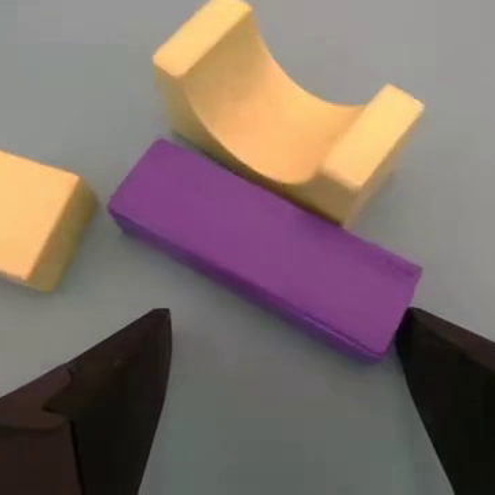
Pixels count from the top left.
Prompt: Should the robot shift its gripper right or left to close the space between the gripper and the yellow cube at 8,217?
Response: left

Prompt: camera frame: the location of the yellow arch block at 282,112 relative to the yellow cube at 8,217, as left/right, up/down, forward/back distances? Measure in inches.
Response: right: 2.7; up: 1.1; forward: 0.4

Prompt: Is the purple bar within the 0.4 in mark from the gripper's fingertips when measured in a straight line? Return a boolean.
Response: False

